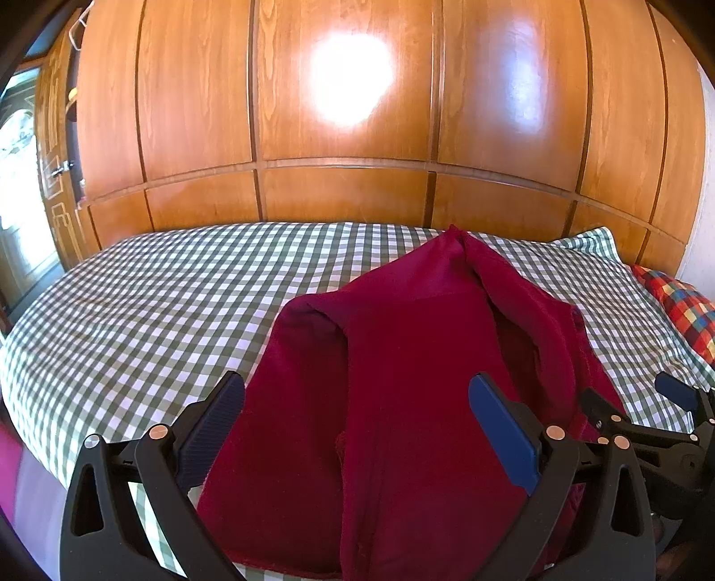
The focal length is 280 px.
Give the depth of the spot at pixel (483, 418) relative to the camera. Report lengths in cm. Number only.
9.1
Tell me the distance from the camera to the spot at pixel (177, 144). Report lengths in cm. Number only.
50.3
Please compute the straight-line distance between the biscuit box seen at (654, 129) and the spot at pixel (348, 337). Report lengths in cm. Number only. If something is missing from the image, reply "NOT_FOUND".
NOT_FOUND
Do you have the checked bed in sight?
yep
